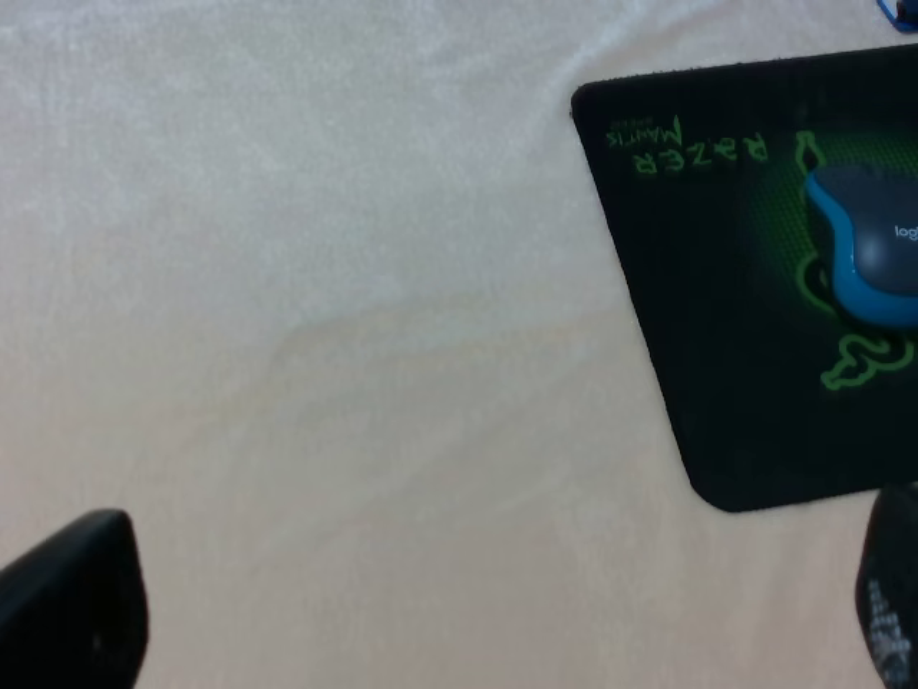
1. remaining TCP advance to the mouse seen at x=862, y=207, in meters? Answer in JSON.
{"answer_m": 0.287}
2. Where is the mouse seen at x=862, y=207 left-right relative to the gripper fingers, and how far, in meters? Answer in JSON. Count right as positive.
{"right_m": 0.177}
